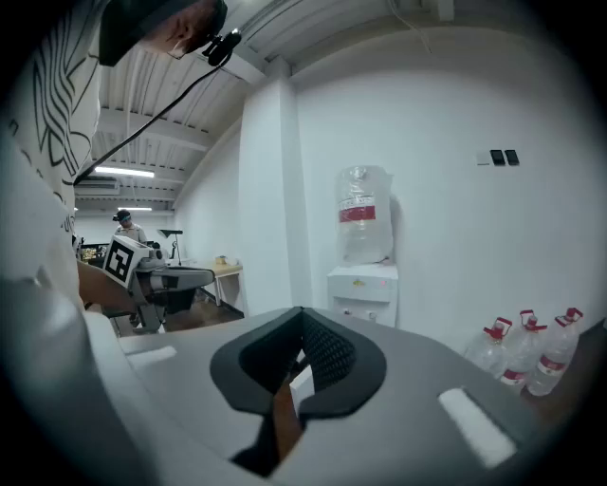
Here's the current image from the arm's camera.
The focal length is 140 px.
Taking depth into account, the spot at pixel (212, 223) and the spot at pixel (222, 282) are 95 centimetres apart.
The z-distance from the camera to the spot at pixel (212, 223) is 209 centimetres.
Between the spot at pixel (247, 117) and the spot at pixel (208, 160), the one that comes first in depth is the spot at pixel (247, 117).
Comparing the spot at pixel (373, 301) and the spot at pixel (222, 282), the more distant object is the spot at pixel (222, 282).
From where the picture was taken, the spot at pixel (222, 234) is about 190 centimetres away.
